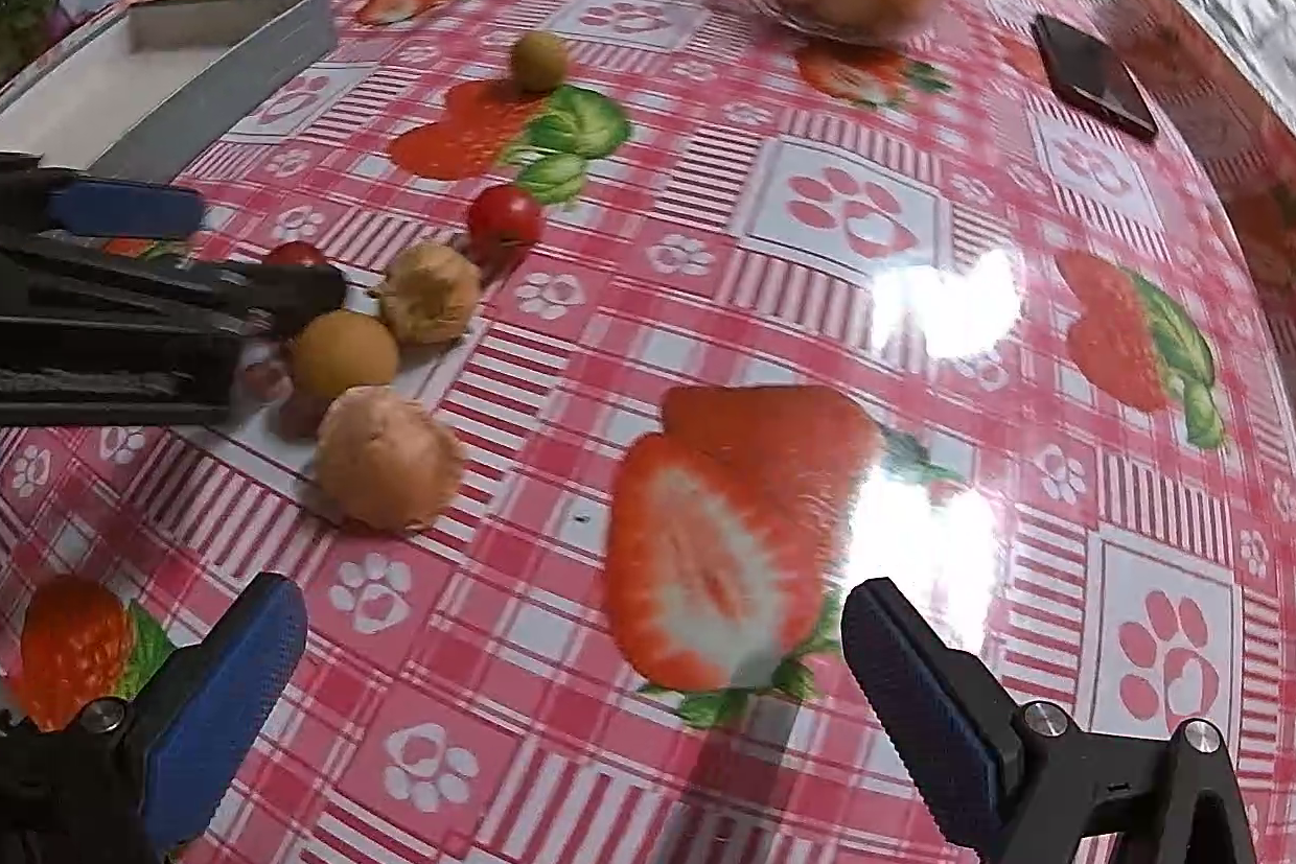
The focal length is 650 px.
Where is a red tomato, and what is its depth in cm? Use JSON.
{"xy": [502, 218], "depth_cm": 17.3}
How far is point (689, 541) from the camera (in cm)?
13.5
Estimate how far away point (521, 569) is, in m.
0.13
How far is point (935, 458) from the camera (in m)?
0.14
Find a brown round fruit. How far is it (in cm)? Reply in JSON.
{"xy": [542, 53], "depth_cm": 23.0}
